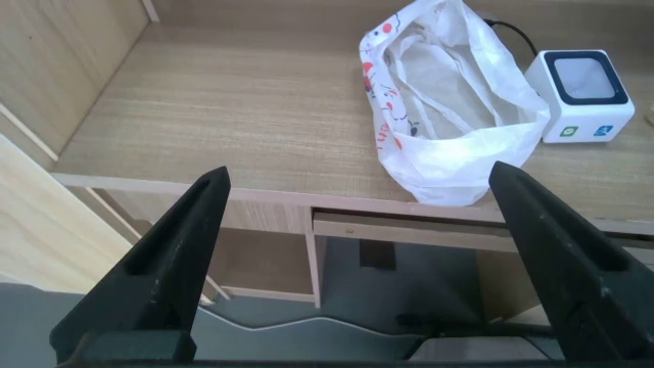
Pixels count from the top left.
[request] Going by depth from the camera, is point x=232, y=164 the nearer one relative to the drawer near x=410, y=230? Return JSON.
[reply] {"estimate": true}
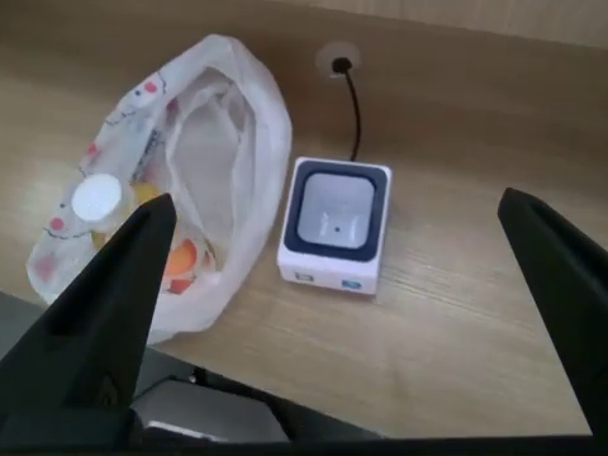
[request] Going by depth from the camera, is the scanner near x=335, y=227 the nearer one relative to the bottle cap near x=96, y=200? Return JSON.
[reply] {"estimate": false}
